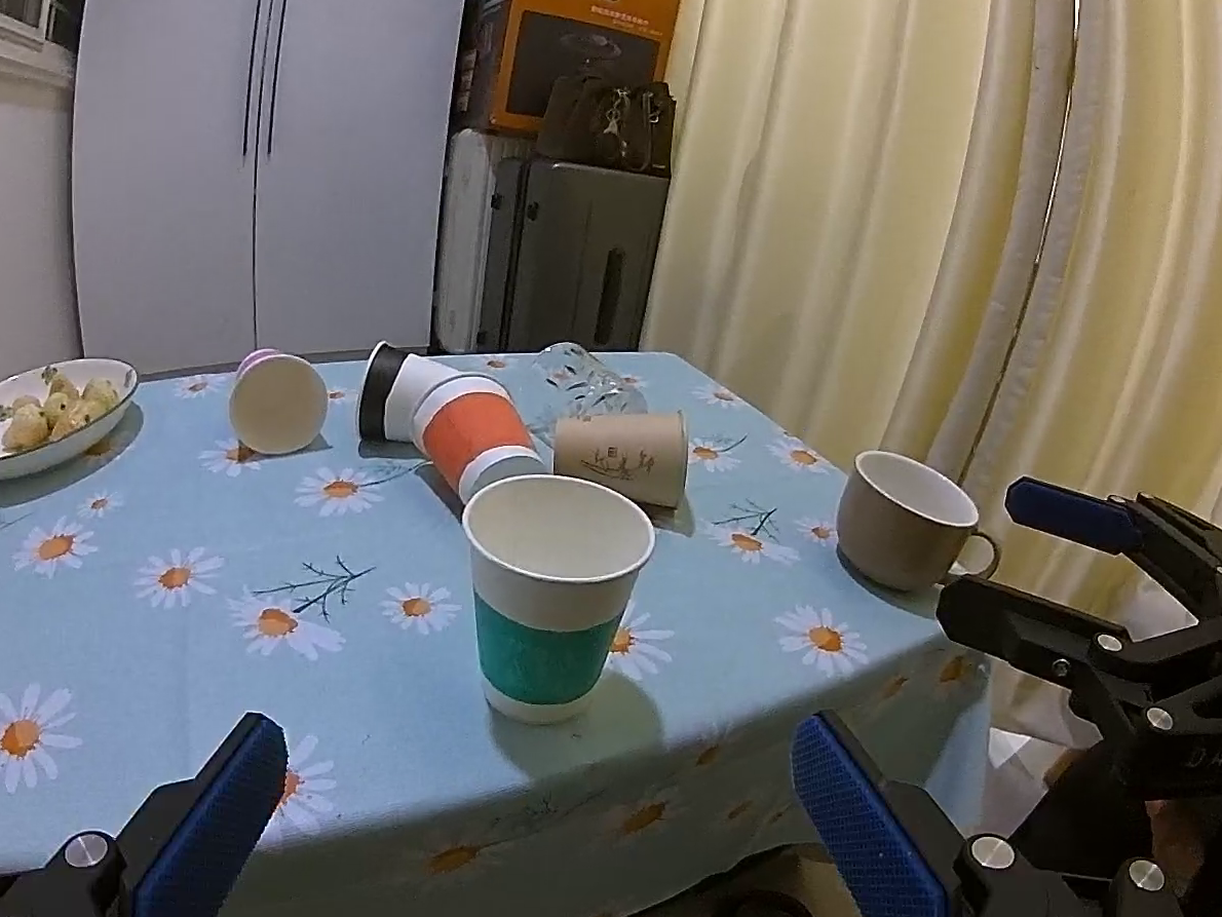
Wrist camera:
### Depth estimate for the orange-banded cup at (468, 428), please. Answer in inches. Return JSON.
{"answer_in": 15.4}

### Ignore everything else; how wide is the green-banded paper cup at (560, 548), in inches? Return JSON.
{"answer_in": 2.4}

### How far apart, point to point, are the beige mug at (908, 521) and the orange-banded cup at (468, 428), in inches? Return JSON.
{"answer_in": 11.3}

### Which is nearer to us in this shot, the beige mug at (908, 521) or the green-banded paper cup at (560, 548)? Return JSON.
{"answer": "green-banded paper cup"}

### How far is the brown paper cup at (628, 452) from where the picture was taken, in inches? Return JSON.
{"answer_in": 16.2}

